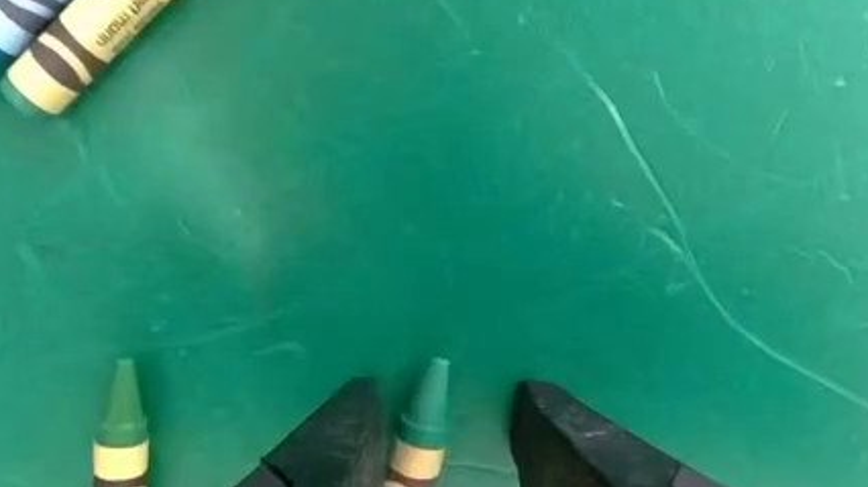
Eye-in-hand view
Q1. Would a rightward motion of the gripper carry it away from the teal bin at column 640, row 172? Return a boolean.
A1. False

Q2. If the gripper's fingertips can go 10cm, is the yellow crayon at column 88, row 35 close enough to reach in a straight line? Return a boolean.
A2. True

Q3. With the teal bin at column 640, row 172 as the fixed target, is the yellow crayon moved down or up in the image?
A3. down

